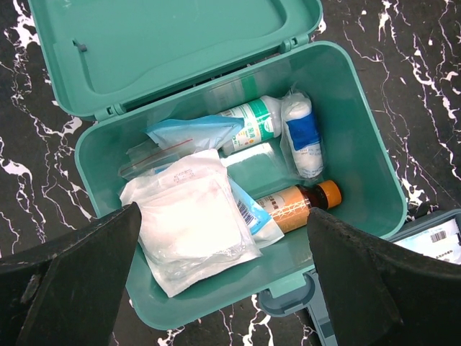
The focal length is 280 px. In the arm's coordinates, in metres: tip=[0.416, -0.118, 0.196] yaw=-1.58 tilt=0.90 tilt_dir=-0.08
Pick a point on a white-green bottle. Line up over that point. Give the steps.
White-green bottle: pixel (261, 113)
Where the gripper would land: (215, 200)
Offset right in the picture ≈ 0.047 m
Offset up in the picture ≈ 0.083 m
Picture right, in the arm's axes = (cos(yaw), sin(yaw)) = (cos(-1.58), sin(-1.58)) = (-0.009, -1.000)
Picture up, in the arm's axes = (-sin(yaw), cos(yaw)) = (1.000, -0.009)
Move = offset right × picture right + offset up × picture up = 0.047 × (-0.009, -1.000) + 0.083 × (1.000, -0.009) = (0.083, -0.048) m
Target = tip + move = (0.416, -0.118) + (0.083, -0.048) = (0.499, -0.166) m
Distance to move = √(0.083² + (-0.048)²) = 0.096 m
Lined up before the move (within 0.02 m)? 0.096 ≥ 0.02, so no
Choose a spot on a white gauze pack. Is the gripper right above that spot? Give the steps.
White gauze pack: pixel (194, 234)
Where the gripper would land: (215, 200)
Offset right in the picture ≈ -0.018 m
Offset up in the picture ≈ -0.027 m
Picture right, in the arm's axes = (cos(yaw), sin(yaw)) = (cos(-1.58), sin(-1.58)) = (-0.009, -1.000)
Picture up, in the arm's axes = (-sin(yaw), cos(yaw)) = (1.000, -0.009)
Move = offset right × picture right + offset up × picture up = -0.018 × (-0.009, -1.000) + (-0.027) × (1.000, -0.009) = (-0.027, 0.018) m
Target = tip + move = (0.416, -0.118) + (-0.027, 0.018) = (0.389, -0.100) m
Distance to move = √((-0.027)² + 0.018²) = 0.032 m
Lined up (within 0.02 m)? 0.032 ≥ 0.02, so no
